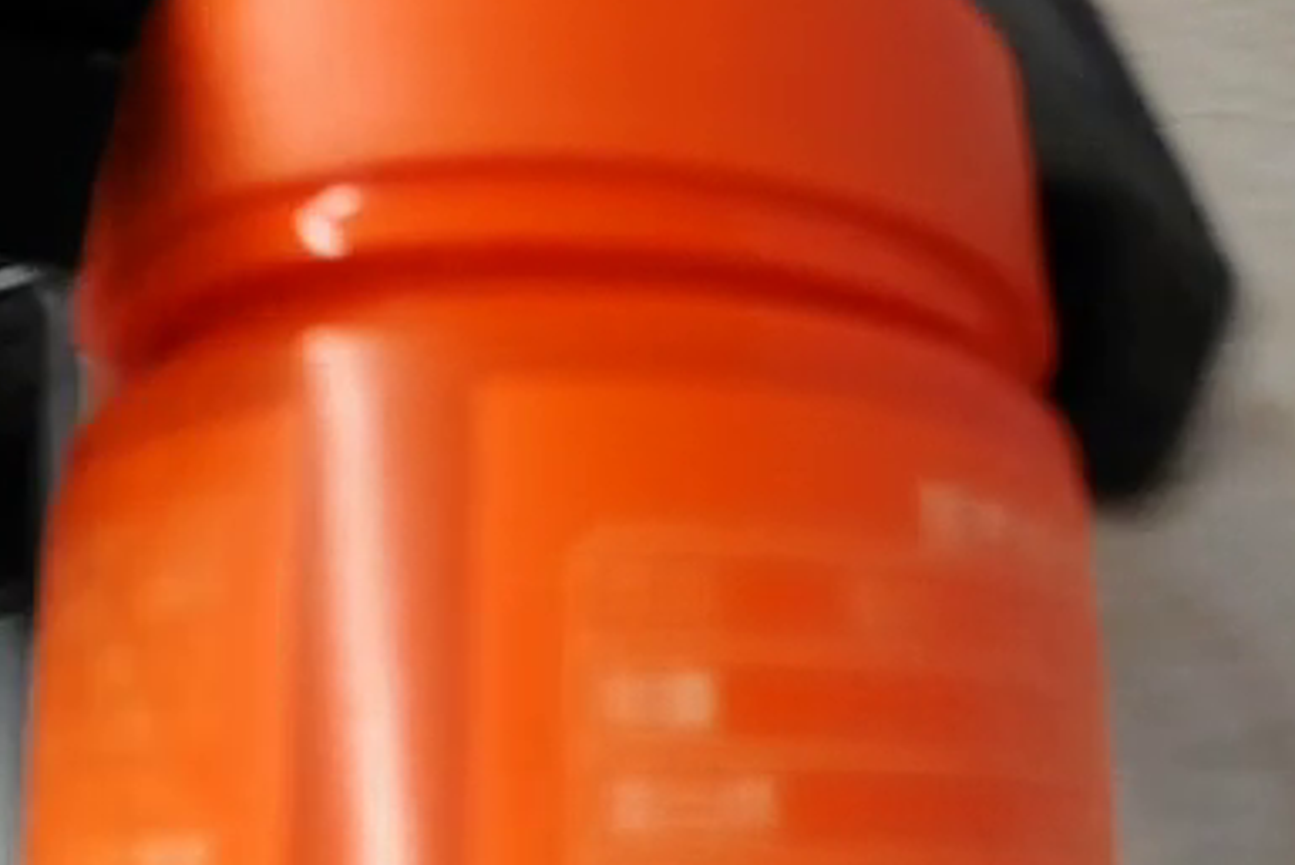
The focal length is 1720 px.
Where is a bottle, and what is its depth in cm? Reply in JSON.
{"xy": [570, 543], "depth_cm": 6.0}
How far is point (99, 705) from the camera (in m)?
0.07
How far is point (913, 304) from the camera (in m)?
0.07
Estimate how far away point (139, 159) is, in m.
0.08
